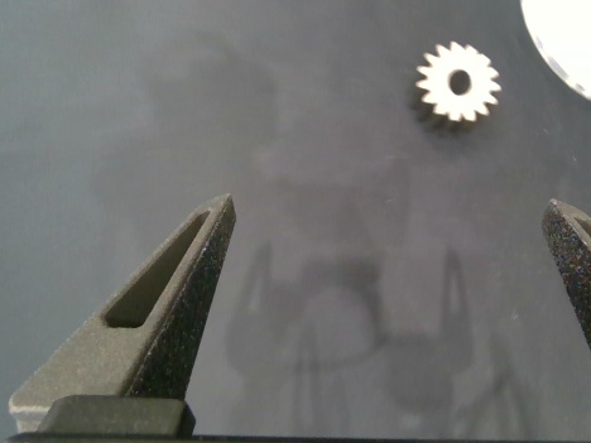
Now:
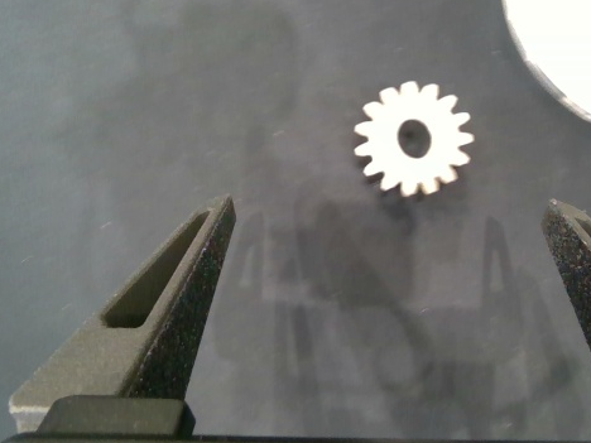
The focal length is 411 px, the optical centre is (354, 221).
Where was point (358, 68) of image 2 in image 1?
[415, 40]
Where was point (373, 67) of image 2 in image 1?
[426, 40]
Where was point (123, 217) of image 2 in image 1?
[236, 126]
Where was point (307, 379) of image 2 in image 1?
[364, 262]
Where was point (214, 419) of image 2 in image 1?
[289, 286]
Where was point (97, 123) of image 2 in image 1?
[224, 57]
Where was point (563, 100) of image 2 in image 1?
[566, 78]
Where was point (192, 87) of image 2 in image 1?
[296, 40]
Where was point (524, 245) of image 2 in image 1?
[531, 178]
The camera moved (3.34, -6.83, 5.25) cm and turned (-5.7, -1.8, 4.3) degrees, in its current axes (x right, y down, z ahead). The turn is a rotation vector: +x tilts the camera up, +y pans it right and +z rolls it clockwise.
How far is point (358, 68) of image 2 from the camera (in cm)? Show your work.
Same point in image 1: (415, 40)
Lens distortion: small
With the camera's turn undone = (415, 40) rotated by (5.7, 1.8, -4.3) degrees = (416, -17)
Parallax in y = -17 - 68 = -85 px
Pixels from centre = -17 - 221 = -238 px
Depth = (focal length * move down - pixels from centre * move ahead) / parallax = (411 * (-6.83) - (-238) * 5.25) / (-85) = (-2807.13 - (-1249.5)) / (-85) = -1557.63 / (-85) = 18.3 cm
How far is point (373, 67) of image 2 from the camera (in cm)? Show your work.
Same point in image 1: (426, 40)
Lens distortion: small
With the camera's turn undone = (426, 40) rotated by (5.7, 1.8, -4.3) degrees = (427, -18)
Parallax in y = -18 - 67 = -85 px
Pixels from centre = -18 - 221 = -239 px
Depth = (focal length * move down - pixels from centre * move ahead) / parallax = (411 * (-6.83) - (-239) * 5.25) / (-85) = (-2807.13 - (-1254.75)) / (-85) = -1552.38 / (-85) = 18.3 cm
